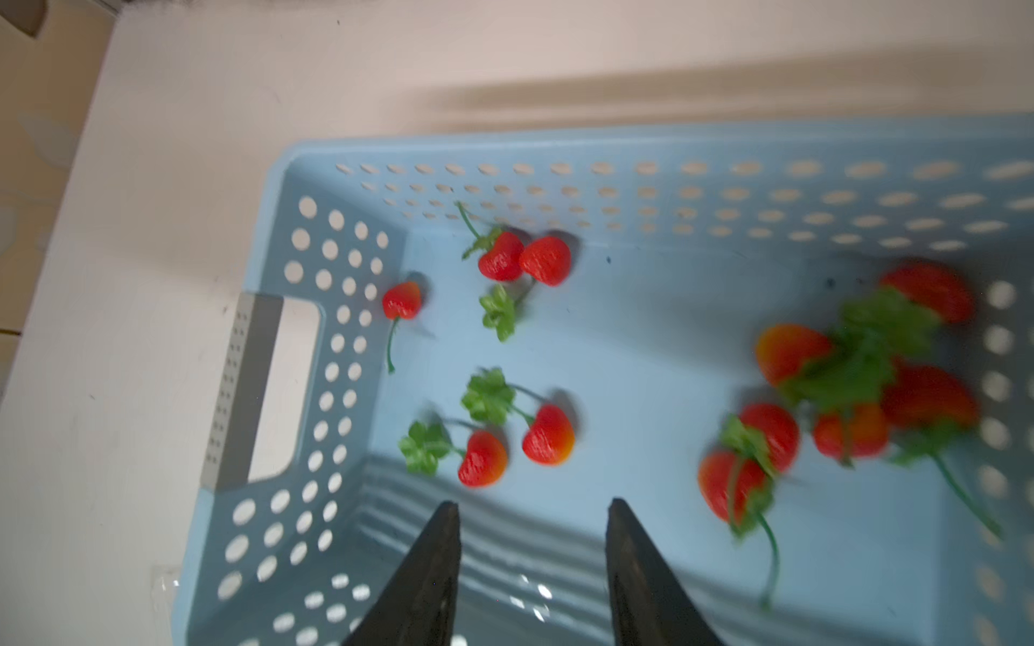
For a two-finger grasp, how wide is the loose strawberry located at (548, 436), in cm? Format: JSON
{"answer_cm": 2.4}
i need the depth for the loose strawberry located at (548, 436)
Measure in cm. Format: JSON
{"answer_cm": 17.7}
